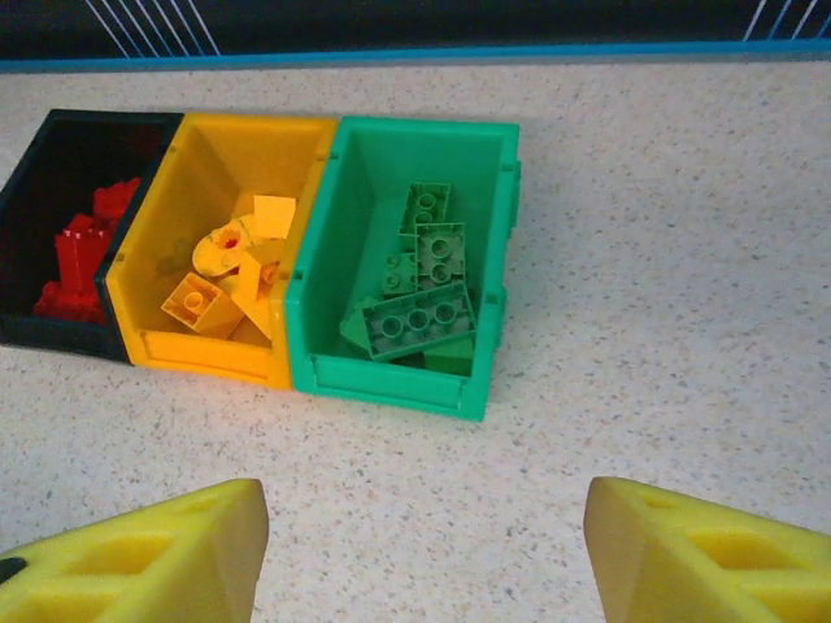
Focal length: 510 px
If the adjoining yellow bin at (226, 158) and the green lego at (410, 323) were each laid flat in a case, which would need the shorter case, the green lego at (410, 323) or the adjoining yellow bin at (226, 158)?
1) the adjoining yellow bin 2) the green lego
2
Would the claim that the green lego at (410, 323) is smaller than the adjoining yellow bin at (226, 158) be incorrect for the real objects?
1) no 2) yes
1
